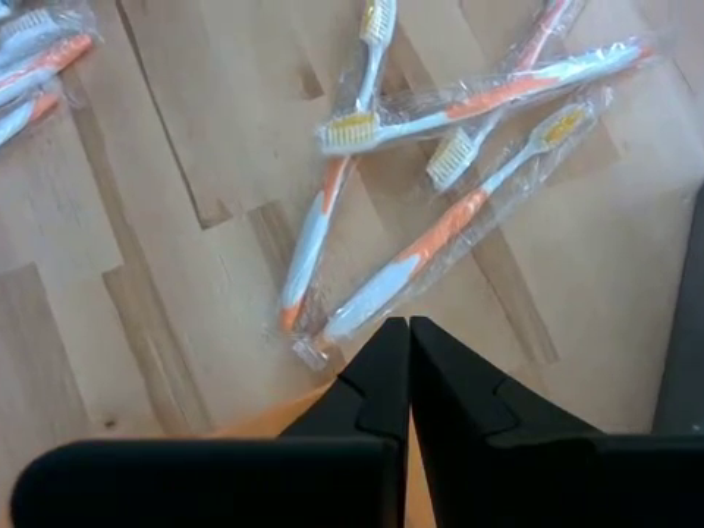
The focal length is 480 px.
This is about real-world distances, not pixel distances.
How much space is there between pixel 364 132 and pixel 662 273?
0.17 metres

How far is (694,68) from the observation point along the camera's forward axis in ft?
0.82

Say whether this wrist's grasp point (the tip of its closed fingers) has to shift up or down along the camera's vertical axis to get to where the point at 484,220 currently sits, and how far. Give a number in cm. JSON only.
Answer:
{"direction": "up", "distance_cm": 4.0}

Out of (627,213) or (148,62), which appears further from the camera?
(148,62)

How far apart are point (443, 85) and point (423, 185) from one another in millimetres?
57

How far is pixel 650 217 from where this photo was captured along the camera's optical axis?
0.794 ft

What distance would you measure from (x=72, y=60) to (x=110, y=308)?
13.9 cm

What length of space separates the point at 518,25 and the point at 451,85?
5.2 cm

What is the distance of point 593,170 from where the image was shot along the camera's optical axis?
0.25 m

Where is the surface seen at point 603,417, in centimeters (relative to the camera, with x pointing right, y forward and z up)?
(12.6, 23.3, -7.6)

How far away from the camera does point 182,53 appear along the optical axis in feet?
0.87

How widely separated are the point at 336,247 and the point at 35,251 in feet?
0.52

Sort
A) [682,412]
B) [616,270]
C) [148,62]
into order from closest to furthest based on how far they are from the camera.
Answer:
[682,412] < [616,270] < [148,62]

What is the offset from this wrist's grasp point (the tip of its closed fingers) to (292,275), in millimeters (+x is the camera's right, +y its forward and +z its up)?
(-44, 129, 12)

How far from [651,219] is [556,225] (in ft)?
0.17

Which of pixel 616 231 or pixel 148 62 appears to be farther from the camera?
pixel 148 62

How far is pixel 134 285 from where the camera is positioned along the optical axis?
25.2cm

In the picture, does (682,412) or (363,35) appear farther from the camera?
(363,35)

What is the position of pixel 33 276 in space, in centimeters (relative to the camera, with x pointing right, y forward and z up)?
(-16.6, 25.5, -0.6)

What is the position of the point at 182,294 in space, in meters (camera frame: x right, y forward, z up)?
(-0.087, 0.250, -0.015)

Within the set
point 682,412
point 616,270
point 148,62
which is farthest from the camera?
point 148,62

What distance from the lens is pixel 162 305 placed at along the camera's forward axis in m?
0.25

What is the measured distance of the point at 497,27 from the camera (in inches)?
10.12

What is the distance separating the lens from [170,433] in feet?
0.80

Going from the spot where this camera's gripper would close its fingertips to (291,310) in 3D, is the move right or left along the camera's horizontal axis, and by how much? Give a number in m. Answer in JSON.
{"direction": "left", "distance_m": 0.045}

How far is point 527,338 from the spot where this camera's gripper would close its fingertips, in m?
0.15

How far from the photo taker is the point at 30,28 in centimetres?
26.1
